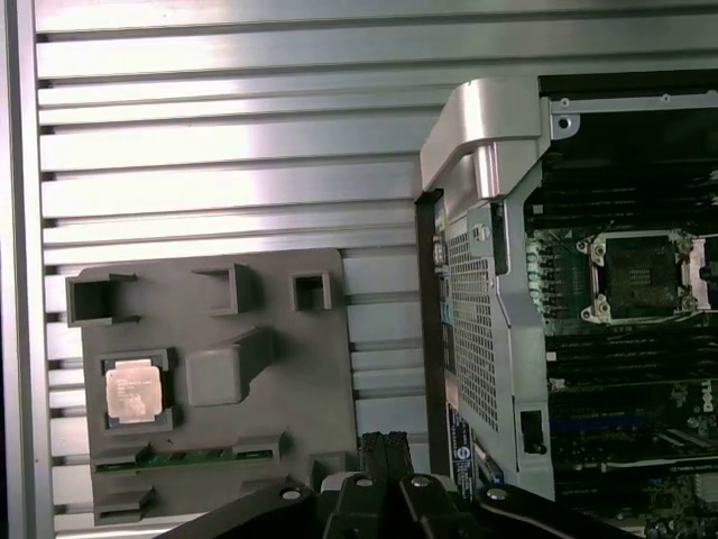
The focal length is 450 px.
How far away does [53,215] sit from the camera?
1.226ft

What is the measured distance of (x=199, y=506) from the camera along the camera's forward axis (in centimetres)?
36.1

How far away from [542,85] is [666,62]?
0.881ft

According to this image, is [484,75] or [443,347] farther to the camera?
[484,75]

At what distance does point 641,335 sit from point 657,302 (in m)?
0.03

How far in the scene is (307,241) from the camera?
1.233ft

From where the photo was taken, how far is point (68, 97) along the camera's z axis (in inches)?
14.82

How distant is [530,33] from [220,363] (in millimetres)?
371

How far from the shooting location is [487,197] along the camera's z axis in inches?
8.57

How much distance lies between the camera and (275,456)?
340 millimetres

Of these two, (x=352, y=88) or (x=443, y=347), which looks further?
(x=352, y=88)

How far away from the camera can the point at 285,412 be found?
1.199ft

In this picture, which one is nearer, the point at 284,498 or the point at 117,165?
the point at 284,498

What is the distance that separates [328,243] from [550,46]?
0.26 meters

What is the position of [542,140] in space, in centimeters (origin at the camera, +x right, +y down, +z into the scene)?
(8.9, -6.5, 21.2)

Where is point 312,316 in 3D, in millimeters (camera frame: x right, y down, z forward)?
(-37, 33, 368)

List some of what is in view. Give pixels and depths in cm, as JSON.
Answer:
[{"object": "cpu", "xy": [132, 391], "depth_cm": 34.8}, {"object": "tray", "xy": [282, 393], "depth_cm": 36.6}]

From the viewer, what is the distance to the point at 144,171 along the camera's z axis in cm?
37.6
